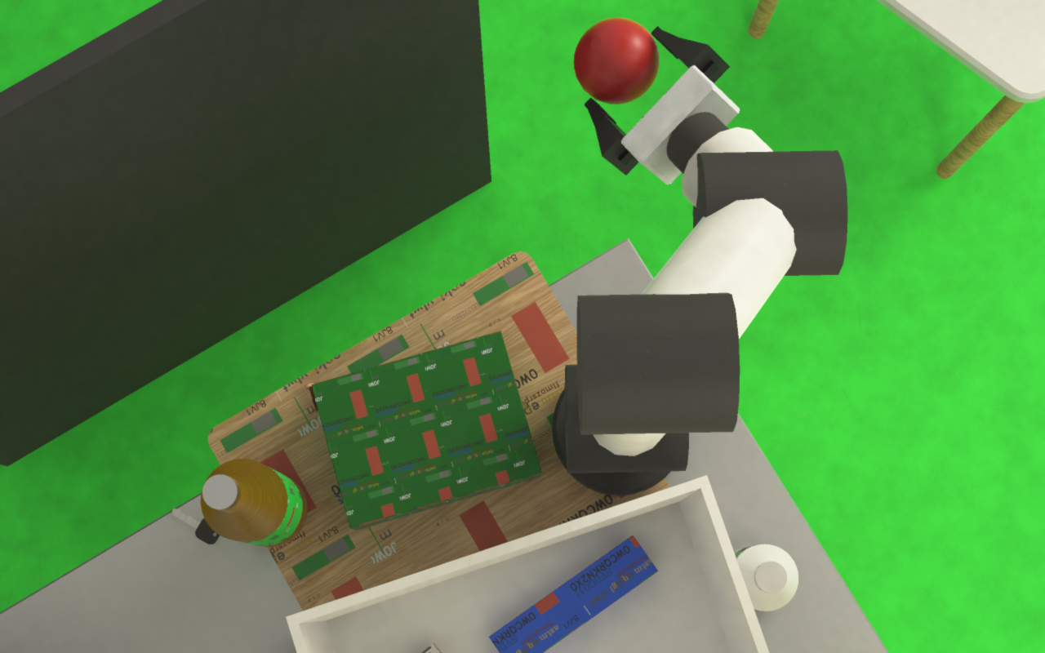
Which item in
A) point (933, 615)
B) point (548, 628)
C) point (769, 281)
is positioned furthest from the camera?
point (933, 615)

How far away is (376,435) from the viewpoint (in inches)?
67.38

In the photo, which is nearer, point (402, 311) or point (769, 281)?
point (769, 281)

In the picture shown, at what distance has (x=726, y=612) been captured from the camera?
1.665 m

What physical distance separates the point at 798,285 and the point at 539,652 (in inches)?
46.10

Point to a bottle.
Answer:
(253, 504)

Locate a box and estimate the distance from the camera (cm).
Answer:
[576,601], 170.7 cm

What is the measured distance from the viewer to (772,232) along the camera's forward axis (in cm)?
135.9

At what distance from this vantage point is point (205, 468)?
2.672m

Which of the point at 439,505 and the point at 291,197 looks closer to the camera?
the point at 439,505

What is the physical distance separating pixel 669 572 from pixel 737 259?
0.522 meters

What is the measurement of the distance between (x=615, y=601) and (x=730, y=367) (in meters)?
0.537

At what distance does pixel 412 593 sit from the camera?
1743 mm

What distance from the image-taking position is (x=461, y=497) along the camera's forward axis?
1723 mm

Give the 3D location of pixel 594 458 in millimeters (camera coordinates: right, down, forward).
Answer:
(69, 125, 1621)

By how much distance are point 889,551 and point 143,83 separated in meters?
1.516

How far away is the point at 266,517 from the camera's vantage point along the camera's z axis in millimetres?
1558

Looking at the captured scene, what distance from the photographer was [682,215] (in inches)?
107.73

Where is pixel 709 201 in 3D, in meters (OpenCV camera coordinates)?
(0.151, -0.101, 1.375)
